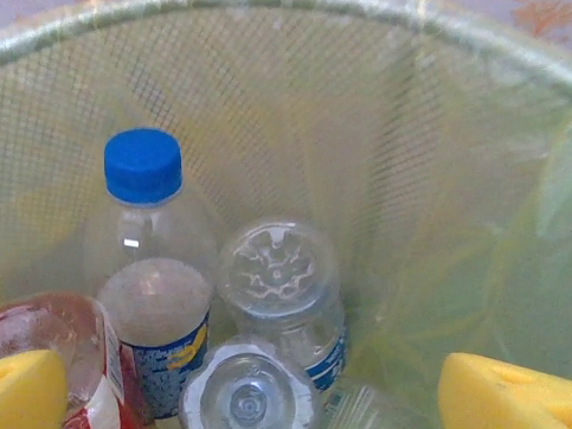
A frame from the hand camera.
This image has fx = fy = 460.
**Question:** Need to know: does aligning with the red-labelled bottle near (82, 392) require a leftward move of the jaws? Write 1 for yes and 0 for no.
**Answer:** 1

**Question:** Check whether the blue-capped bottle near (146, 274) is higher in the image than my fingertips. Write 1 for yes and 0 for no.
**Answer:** 1

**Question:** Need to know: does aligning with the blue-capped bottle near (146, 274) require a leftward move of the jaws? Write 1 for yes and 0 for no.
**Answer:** 1

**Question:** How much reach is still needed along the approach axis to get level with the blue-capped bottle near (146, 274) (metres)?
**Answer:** 0.097 metres

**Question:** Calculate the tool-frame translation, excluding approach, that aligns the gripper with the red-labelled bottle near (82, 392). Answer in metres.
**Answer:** left by 0.062 metres, down by 0.063 metres

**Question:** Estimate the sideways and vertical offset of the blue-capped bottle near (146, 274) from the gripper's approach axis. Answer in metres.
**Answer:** left by 0.046 metres, down by 0.043 metres

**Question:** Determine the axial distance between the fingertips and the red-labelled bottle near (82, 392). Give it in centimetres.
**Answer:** 5.0 centimetres

